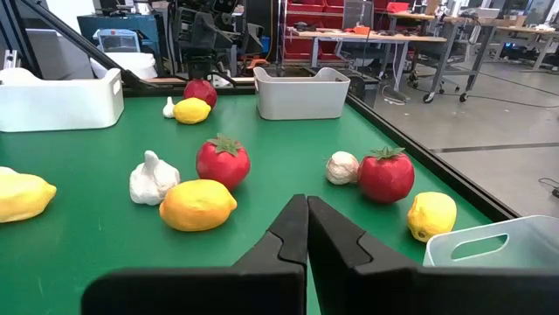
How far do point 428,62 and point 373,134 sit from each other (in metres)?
3.795

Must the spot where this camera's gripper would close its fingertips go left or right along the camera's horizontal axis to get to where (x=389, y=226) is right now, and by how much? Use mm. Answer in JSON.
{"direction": "right", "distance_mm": 117}

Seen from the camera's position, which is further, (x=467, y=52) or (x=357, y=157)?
(x=467, y=52)

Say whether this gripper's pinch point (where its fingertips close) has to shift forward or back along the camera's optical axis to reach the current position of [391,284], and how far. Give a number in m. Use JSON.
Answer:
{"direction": "back", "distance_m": 0.066}

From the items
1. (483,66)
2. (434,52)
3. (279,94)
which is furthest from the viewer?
(483,66)

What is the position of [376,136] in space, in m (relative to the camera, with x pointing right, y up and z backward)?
(0.188, 0.043, -0.547)

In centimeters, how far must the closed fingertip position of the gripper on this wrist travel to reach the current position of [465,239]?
17.0

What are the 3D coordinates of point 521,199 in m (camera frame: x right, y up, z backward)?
(1.632, -0.274, -1.887)

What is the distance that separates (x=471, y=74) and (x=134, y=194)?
444.8 centimetres

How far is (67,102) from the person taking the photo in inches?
18.88

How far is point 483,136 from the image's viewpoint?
2770 mm

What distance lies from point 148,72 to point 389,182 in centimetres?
239.7

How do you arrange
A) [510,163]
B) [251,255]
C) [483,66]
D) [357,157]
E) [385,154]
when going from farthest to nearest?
1. [483,66]
2. [510,163]
3. [357,157]
4. [385,154]
5. [251,255]

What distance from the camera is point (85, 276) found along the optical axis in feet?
0.822

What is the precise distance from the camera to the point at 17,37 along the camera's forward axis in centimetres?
58.2

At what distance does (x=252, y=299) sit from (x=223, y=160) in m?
0.312

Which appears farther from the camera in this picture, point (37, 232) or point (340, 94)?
point (340, 94)

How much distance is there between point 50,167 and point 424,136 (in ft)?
9.477

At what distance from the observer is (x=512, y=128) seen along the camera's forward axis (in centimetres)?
298.7

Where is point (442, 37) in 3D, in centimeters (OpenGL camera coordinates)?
(197.6, 147.6, -340.6)

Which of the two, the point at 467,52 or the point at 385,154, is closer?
the point at 385,154

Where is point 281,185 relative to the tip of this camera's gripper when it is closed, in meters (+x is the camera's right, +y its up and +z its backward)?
(-0.008, -0.017, -0.283)

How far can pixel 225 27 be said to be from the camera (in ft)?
1.776

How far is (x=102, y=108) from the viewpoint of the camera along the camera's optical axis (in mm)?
504

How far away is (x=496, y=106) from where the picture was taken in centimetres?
362.9

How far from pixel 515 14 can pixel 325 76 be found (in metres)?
4.816

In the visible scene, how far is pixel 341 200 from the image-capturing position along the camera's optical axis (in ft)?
1.204
